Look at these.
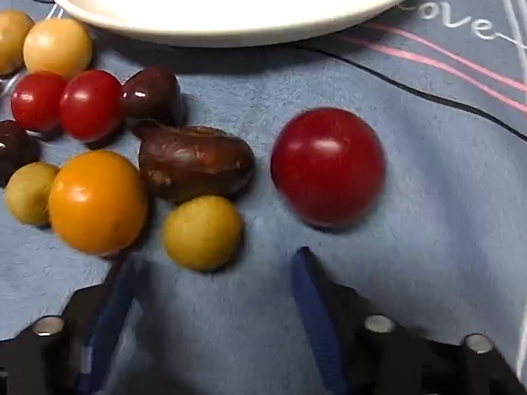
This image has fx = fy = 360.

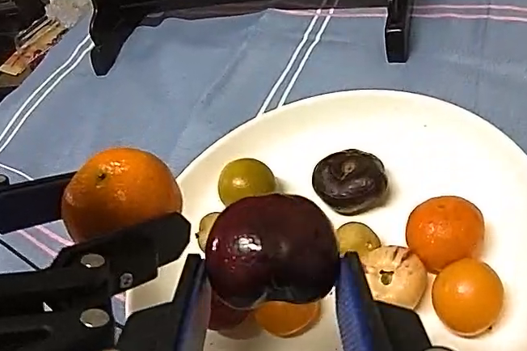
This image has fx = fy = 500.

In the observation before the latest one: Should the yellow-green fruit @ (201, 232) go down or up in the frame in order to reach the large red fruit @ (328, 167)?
up
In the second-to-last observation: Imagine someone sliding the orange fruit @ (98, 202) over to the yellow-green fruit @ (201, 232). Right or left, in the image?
right
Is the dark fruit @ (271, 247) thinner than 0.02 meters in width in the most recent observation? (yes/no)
no
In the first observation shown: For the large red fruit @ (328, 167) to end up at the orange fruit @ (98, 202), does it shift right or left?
left
